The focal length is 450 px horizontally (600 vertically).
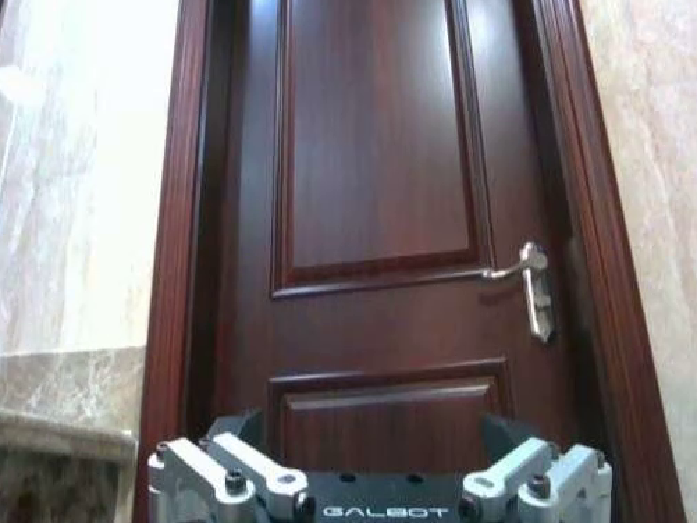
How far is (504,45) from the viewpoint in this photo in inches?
39.95

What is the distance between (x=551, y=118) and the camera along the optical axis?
0.859 metres

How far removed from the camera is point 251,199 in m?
1.017

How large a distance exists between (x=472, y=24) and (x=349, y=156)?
0.368 metres

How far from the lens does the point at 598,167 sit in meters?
0.789

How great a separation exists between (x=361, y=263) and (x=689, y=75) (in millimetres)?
655

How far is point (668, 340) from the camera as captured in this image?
709mm

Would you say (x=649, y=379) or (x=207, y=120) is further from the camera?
(x=207, y=120)

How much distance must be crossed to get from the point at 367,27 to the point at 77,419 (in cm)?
87.7

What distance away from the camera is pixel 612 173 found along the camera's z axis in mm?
777

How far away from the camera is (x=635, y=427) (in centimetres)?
66.9

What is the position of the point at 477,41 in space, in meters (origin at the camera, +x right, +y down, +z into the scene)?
(0.293, -0.374, 1.032)

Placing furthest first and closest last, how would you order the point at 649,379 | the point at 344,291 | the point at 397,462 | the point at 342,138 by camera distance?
the point at 342,138 > the point at 344,291 > the point at 397,462 > the point at 649,379

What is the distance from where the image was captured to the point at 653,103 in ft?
2.691

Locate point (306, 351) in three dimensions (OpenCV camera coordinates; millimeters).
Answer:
(-83, 135, 904)

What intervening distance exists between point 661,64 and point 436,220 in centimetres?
46.1

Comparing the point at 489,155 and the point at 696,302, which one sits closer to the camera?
the point at 696,302

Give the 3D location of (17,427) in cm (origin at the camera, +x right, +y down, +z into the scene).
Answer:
(-39.7, 15.0, 53.7)

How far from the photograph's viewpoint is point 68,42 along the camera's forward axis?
109.5 cm

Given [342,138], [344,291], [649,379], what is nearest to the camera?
[649,379]

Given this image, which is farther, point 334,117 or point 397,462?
point 334,117

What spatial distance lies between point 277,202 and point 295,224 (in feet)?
0.201

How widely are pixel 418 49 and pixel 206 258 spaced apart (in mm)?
593
